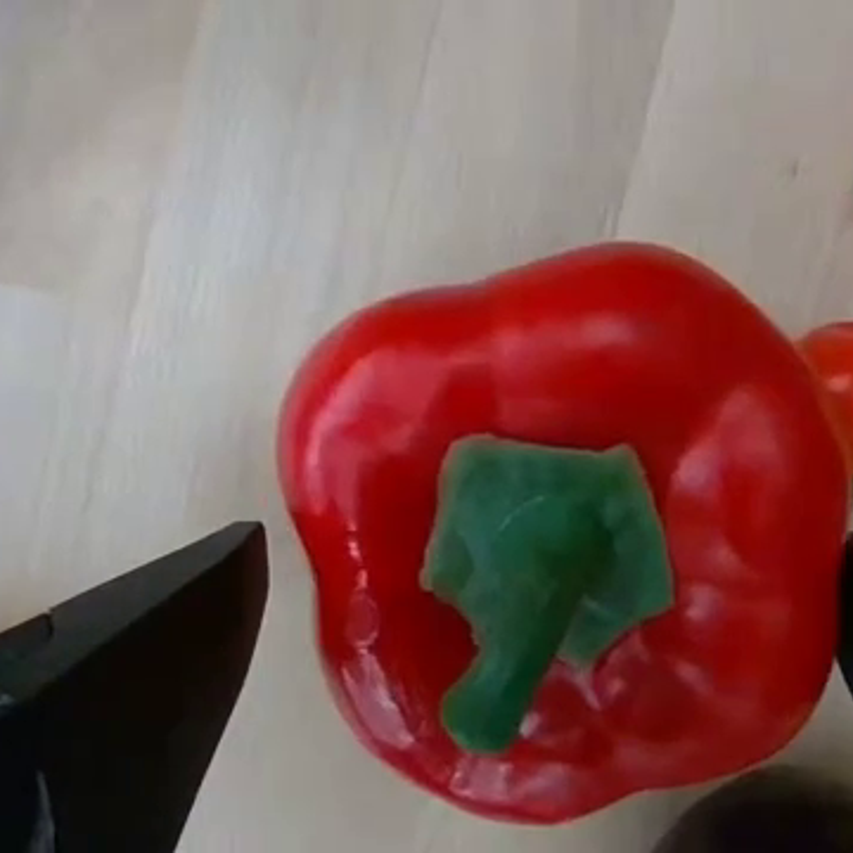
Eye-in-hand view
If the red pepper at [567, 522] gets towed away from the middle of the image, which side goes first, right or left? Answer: right
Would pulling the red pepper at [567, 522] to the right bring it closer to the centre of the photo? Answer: no
